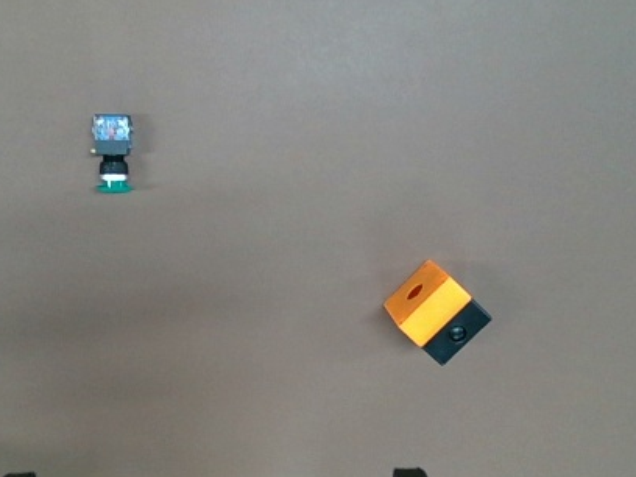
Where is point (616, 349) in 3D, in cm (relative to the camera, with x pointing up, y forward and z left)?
(-13.0, 72.9, -34.4)

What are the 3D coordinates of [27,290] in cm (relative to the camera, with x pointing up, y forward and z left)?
(-5.8, 63.9, 32.3)

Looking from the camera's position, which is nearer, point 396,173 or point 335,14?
point 335,14

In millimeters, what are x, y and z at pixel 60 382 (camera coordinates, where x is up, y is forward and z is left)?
(-167, 665, 298)

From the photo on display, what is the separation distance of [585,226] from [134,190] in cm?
49.3

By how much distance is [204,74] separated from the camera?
0.61 m

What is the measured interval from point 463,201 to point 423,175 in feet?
0.18

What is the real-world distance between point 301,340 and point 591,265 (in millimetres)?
334

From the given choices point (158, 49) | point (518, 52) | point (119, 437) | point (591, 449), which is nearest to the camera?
point (158, 49)

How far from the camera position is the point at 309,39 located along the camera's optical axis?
62.0 cm

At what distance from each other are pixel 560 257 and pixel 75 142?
0.54 metres

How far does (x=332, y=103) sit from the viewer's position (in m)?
0.64

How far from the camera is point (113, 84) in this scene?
607 millimetres

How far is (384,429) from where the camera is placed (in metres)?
0.72

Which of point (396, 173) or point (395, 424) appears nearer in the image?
point (396, 173)

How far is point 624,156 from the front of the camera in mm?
680

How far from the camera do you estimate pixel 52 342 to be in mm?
654

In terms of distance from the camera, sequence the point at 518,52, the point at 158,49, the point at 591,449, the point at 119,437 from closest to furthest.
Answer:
1. the point at 158,49
2. the point at 518,52
3. the point at 119,437
4. the point at 591,449

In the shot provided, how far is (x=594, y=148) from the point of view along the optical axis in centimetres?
67.6

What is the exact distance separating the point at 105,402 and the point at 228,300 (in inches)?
7.58

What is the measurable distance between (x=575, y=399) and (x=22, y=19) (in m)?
0.74

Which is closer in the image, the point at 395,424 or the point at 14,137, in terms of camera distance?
the point at 14,137

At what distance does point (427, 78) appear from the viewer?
2.103ft
